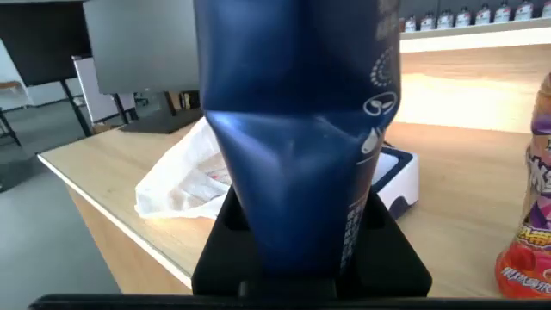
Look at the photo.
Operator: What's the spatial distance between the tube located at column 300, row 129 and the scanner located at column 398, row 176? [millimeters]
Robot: About 289 millimeters
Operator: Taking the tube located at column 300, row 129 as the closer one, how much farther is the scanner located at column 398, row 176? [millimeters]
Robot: About 257 millimeters
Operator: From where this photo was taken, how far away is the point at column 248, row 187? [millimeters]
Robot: About 57 millimeters
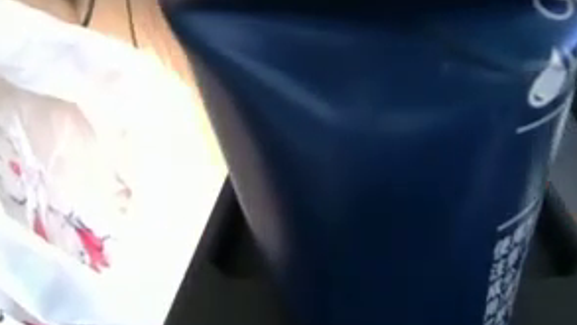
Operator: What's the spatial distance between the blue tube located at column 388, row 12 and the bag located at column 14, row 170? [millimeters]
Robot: About 483 millimeters
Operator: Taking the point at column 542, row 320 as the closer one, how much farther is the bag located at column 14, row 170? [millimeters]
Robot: About 409 millimeters
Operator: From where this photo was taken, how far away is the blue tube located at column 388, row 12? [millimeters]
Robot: About 48 millimeters
